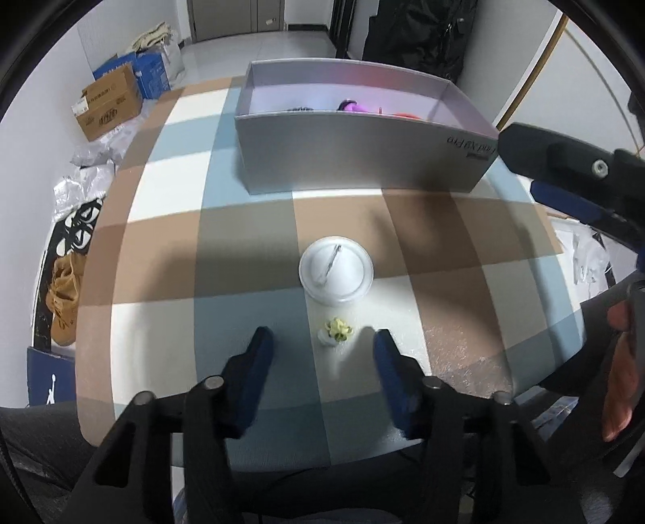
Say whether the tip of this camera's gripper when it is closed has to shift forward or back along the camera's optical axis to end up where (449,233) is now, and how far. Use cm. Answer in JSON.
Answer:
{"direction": "forward", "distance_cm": 2.9}

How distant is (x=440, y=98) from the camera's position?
17.5cm

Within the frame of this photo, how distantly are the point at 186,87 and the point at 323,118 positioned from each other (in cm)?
26.2

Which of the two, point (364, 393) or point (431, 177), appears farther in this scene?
point (431, 177)

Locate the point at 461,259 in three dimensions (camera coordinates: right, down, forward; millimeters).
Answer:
(96, -11, 152)

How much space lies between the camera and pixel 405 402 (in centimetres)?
6.9

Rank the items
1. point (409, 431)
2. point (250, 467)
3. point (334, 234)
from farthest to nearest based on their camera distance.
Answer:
point (334, 234) → point (250, 467) → point (409, 431)

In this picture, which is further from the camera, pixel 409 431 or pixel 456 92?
pixel 456 92

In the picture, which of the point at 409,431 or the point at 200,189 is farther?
the point at 200,189

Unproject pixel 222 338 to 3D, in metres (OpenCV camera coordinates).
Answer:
(-0.052, 0.033, 0.120)

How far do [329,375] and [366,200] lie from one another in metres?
0.114

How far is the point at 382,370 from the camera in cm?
9.9

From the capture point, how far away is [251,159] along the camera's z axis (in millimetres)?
127

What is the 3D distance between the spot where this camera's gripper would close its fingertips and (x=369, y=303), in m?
0.033

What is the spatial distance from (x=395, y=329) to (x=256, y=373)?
7.9 cm

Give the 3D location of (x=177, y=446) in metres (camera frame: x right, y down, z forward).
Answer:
(-0.078, 0.093, 0.094)

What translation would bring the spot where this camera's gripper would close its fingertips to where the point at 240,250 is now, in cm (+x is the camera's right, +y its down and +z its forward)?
(-4.7, -4.9, 0.9)

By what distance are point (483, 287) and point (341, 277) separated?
0.334 feet

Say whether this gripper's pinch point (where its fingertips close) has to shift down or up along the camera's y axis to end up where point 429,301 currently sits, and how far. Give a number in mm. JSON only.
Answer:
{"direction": "up", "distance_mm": 19}

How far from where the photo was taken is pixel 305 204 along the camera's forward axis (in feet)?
0.513

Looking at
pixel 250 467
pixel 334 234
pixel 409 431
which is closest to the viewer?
pixel 409 431

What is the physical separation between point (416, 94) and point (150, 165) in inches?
9.68

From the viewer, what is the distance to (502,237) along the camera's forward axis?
165 millimetres

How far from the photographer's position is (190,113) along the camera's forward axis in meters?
0.191

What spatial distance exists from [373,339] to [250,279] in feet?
0.244

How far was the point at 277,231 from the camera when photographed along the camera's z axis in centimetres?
14.7

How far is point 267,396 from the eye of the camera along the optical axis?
11.2 cm
